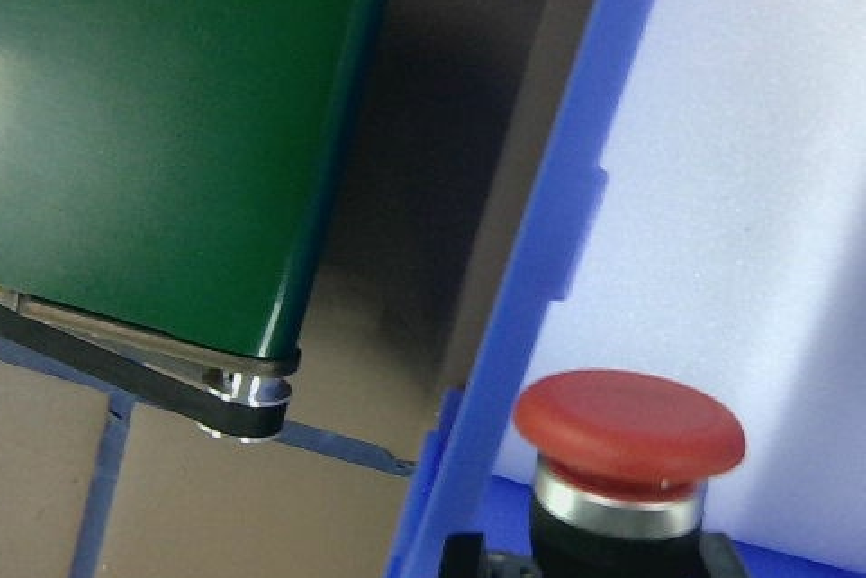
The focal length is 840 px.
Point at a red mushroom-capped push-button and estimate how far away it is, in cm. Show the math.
Position in the image: (629, 429)
Opposite edges: (514, 414), (742, 456)
Size in pixels = √((742 - 514)² + (456 - 414)²) = 232 px
Real size ≈ 4.2 cm
Distance = focal length × real size / size in pixels = 840 × 4.2 / 232 = 15.2 cm
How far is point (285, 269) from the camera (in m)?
0.249
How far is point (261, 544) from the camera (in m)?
0.345
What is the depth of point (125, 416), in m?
0.333
